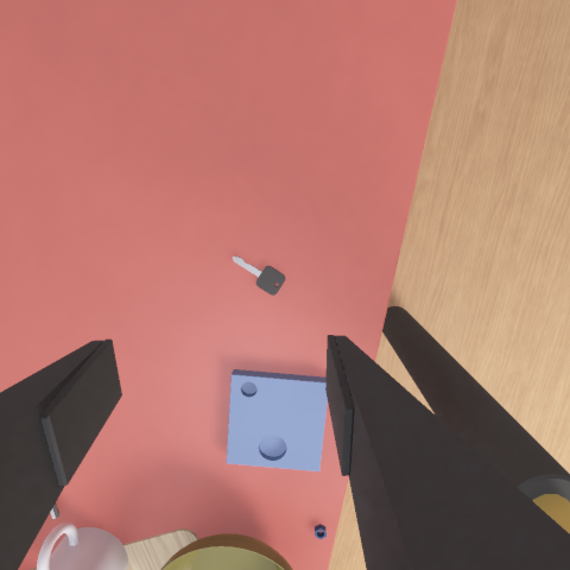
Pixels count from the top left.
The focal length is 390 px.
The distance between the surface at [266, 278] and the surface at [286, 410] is 14 cm.
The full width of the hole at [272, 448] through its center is 3 cm.
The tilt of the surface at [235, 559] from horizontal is 0°.
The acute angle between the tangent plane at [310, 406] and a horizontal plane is 0°.
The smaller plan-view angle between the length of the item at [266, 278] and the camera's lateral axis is 33°.
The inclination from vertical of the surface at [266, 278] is 89°.
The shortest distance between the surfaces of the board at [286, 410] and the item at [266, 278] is 8 cm.
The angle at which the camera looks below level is 79°.
